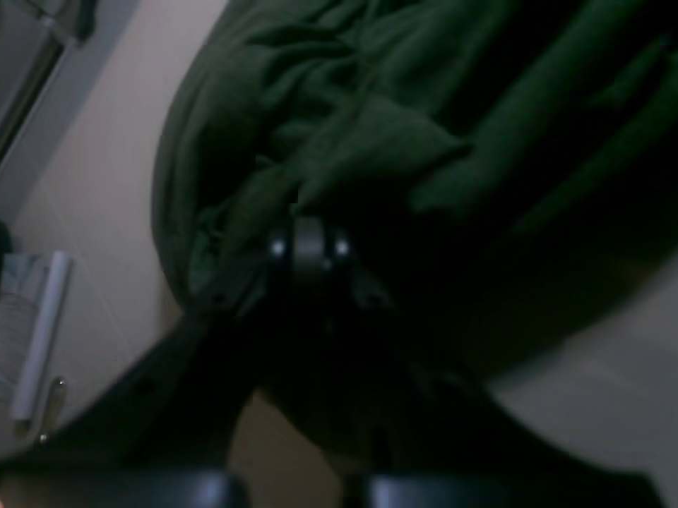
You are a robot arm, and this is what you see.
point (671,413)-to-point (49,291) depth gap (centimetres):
16.5
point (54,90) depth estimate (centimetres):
37.4
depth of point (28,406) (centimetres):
25.8
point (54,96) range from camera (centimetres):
37.0
